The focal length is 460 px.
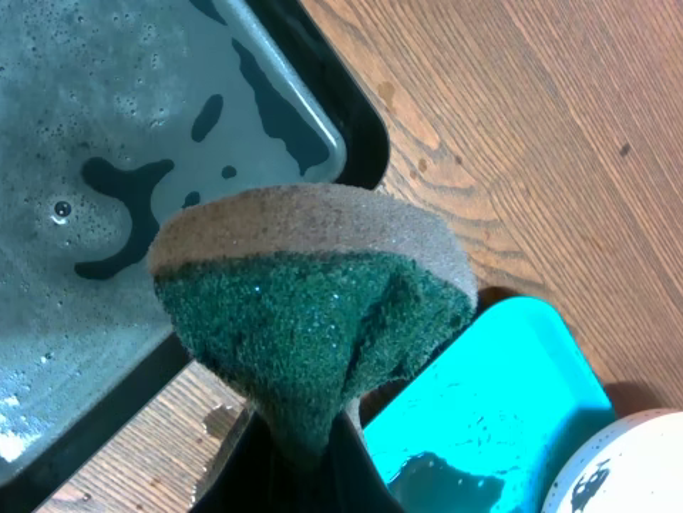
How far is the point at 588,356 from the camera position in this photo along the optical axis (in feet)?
1.216

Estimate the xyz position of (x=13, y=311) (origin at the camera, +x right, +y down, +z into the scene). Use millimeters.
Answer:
(-152, 25, 199)

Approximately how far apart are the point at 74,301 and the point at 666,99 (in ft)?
1.374

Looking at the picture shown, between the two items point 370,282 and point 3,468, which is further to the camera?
point 3,468

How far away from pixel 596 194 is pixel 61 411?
0.366 m

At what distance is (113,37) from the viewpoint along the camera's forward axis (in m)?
0.201

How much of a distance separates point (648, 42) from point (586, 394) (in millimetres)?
257

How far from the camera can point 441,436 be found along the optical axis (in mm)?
318

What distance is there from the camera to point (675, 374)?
1.363ft

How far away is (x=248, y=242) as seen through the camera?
0.072m

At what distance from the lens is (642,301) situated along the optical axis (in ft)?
1.264

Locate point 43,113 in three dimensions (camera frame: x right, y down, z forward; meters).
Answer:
(-0.133, -0.064, 0.193)

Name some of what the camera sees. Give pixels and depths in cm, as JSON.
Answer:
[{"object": "black tray", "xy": [10, 271], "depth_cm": 19.7}]

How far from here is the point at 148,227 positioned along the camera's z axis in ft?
0.718

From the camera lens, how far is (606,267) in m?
0.363

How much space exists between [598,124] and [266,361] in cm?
34.3

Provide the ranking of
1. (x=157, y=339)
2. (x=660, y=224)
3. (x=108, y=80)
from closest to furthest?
(x=108, y=80)
(x=157, y=339)
(x=660, y=224)
